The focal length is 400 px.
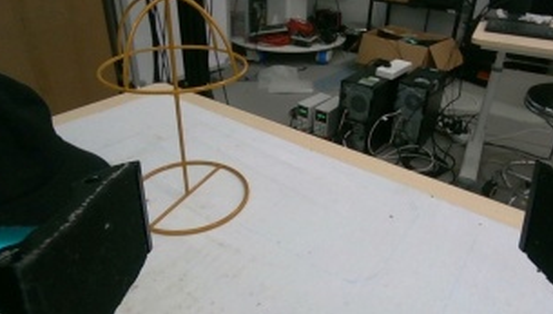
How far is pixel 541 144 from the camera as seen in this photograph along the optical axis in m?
1.958

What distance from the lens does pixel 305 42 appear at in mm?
3109

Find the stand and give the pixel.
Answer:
(178, 118)

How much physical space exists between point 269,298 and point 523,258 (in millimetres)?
289

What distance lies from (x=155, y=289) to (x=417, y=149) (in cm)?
166.5

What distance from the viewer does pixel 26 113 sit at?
47.7 cm

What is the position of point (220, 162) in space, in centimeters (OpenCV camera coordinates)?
(-8.4, 0.8, 60.2)

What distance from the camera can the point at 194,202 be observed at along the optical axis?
51.7 centimetres

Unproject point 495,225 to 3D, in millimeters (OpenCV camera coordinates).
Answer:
(273, 86, 478)

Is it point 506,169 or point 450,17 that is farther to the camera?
point 450,17

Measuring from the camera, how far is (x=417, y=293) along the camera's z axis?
39.1 cm

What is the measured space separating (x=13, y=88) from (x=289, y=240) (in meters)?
0.375

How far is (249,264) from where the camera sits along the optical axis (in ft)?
1.393

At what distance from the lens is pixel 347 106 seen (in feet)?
5.868

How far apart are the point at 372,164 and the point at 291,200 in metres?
0.158

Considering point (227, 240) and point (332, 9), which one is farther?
point (332, 9)

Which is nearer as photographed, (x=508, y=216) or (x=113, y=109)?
(x=508, y=216)

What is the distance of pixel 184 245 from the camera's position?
17.70 inches
